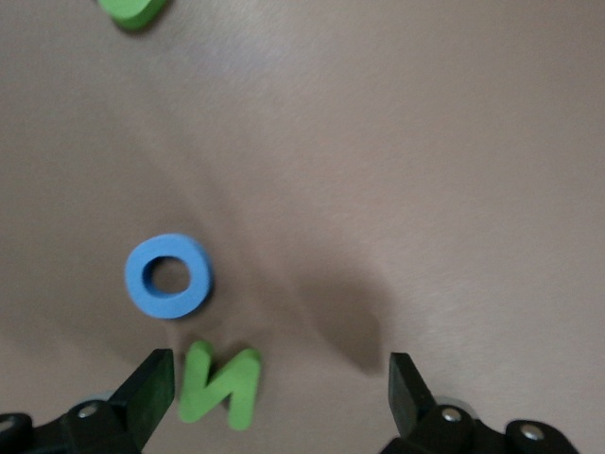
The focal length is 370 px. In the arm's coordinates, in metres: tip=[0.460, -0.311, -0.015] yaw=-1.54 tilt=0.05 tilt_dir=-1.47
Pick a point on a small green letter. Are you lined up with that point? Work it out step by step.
Small green letter: pixel (133, 14)
Going straight down, the gripper lands at: (282, 369)
Offset right in the image: about -0.051 m
Offset up in the image: about 0.145 m
Image right, in the arm's axes = (cos(yaw), sin(yaw)) = (cos(-1.54), sin(-1.54)) = (0.031, -1.000)
Image up, in the arm's axes = (-sin(yaw), cos(yaw)) = (1.000, 0.031)
Move = offset right * image right + offset up * image up = -0.051 * (0.031, -1.000) + 0.145 * (1.000, 0.031) = (0.143, 0.055) m
Target = tip + move = (0.460, -0.311) + (0.143, 0.055) = (0.603, -0.256) m
Length of the move = sqrt(0.143^2 + 0.055^2) = 0.153 m
Lined up (within 0.02 m)? 0.153 >= 0.02, so no
